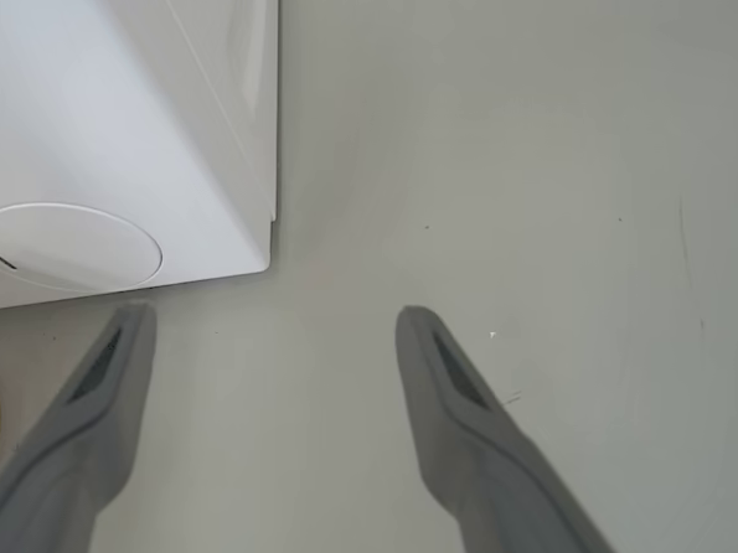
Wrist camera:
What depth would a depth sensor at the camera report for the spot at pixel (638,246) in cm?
35.2
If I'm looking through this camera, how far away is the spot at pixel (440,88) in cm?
42.7
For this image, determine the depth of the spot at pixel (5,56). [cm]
19.3
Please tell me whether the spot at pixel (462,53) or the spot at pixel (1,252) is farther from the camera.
spot at pixel (462,53)
